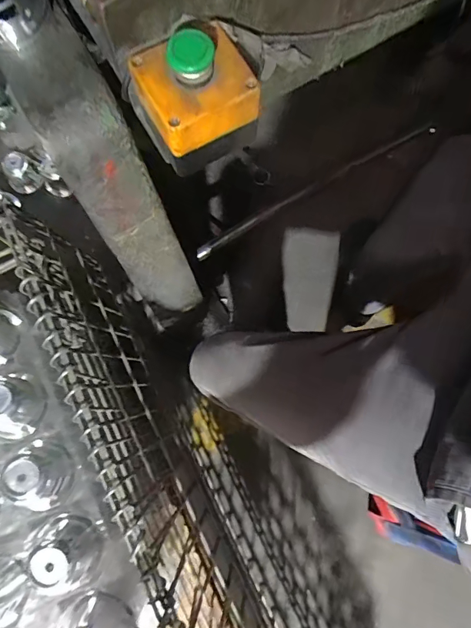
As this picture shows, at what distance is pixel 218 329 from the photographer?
100.0cm

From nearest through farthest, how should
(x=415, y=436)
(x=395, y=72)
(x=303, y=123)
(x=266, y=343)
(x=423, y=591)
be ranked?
(x=415, y=436)
(x=266, y=343)
(x=395, y=72)
(x=423, y=591)
(x=303, y=123)

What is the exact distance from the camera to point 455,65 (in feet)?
2.42

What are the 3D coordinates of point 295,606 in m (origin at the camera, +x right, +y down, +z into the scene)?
(0.123, 0.604, 0.891)

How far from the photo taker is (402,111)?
2.956 feet

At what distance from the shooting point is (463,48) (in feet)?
2.26

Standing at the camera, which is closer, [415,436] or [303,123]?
[415,436]

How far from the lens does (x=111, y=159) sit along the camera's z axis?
19.99 inches

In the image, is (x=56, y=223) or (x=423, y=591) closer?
(x=423, y=591)

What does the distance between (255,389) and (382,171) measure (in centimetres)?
69.8

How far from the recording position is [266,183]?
1.09 meters

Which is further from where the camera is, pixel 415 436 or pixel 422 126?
pixel 422 126

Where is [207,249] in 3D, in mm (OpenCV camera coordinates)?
(-54, -124, 832)

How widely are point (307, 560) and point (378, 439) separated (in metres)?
0.62

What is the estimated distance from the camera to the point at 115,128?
48.9cm

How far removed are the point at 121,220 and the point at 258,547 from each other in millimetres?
739

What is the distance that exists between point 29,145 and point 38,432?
1.272 ft

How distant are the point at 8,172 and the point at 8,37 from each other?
0.63 m

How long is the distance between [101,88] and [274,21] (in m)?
0.19

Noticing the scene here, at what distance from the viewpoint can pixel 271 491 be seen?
940 mm

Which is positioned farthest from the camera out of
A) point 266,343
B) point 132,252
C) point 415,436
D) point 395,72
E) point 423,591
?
point 423,591

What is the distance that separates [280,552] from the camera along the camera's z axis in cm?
91.8

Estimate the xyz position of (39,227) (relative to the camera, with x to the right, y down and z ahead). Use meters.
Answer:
(-0.287, -0.127, 0.633)
